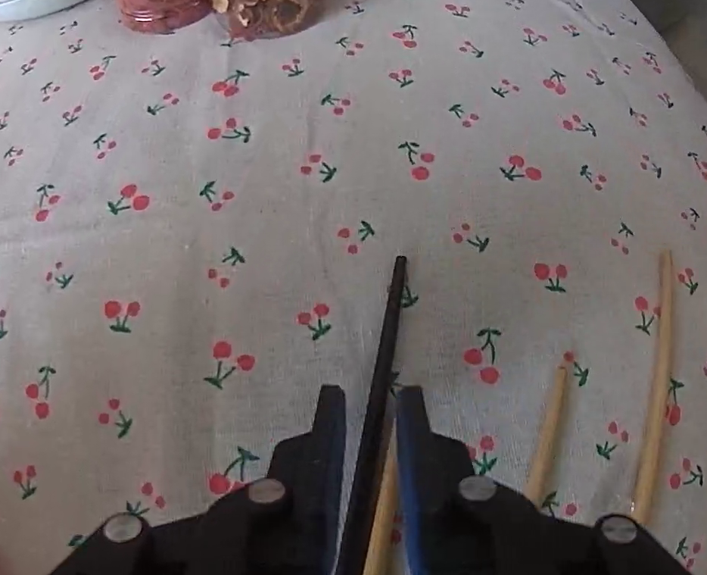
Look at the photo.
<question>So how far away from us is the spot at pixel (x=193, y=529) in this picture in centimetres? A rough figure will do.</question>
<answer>The depth is 6 centimetres.</answer>
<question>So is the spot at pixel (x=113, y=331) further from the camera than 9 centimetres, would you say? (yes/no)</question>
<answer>Yes</answer>
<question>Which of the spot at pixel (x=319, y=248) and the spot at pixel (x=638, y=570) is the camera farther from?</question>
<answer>The spot at pixel (x=319, y=248) is the more distant one.</answer>
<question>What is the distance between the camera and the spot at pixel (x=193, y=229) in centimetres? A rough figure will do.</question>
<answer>The camera is 15 centimetres from the spot at pixel (x=193, y=229).</answer>
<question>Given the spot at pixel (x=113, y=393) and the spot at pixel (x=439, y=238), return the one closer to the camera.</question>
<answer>It's the spot at pixel (x=113, y=393).</answer>
